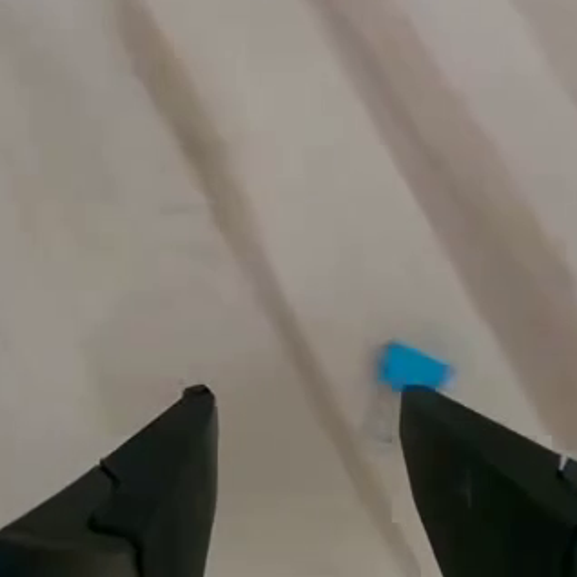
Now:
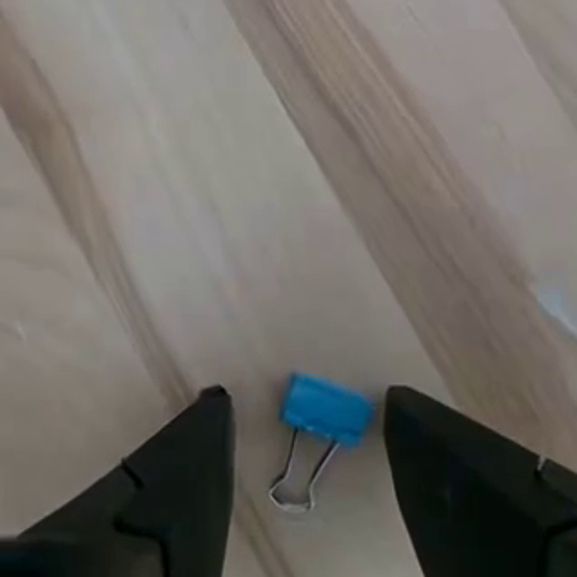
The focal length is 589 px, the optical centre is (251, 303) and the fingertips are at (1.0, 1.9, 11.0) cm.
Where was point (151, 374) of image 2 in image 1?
[281, 340]
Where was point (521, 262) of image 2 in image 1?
[564, 267]
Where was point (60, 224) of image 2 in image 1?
[218, 229]
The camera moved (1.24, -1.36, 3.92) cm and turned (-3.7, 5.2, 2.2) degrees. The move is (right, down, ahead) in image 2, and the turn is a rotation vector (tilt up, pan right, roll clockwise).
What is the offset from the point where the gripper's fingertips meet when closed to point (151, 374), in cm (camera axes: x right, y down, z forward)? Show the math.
Same point in image 1: (281, 340)
Lens distortion: small
Without the rotation = (281, 340) rotated by (3.7, -5.2, -2.2) degrees = (228, 302)
Disparity in x = 228 − 151 = 77 px
Pixels from centre = 228 − 251 = -23 px
Depth = (focal length × move right − pixels from centre × move ahead) / disparity = (589 × 1.24 − (-23) × 3.92) / 77 = (730.36 − (-90.16)) / 77 = 820.52 / 77 = 10.7 cm
Right of the camera = (x − centre x) × depth / focal length = (151 − 251) × 10.7 / 589 = -1.8 cm
Down from the camera = (y − centre y) × depth / focal length = (374 − 303) × 10.7 / 589 = 1.3 cm
Offset = (right, down, depth) − fingertips = (-1.8, 1.3, 10.7) − (1.0, 1.9, 11.0) = (-2.8, -0.6, -0.3) cm
Between the fingers? maybe
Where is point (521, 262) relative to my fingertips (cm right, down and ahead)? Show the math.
Same point in image 1: (564, 267)
Lens distortion: small
Without the rotation = (564, 267) rotated by (3.7, -5.2, -2.2) degrees = (498, 220)
Disparity in y = 220 − 262 = -42 px
Pixels from centre = 220 − 303 = -83 px
Depth = (focal length × move down − pixels from centre × move ahead) / disparity = (589 × (-1.36) − (-83) × 3.92) / (-42) = (-801.04 − (-325.36)) / (-42) = -475.68 / (-42) = 11.3 cm
Right of the camera = (x − centre x) × depth / focal length = (521 − 251) × 11.3 / 589 = 5.2 cm
Down from the camera = (y − centre y) × depth / focal length = (262 − 303) × 11.3 / 589 = -0.8 cm
Offset = (right, down, depth) − fingertips = (5.2, -0.8, 11.3) − (1.0, 1.9, 11.0) = (4.2, -2.7, 0.3) cm
Between the fingers? no
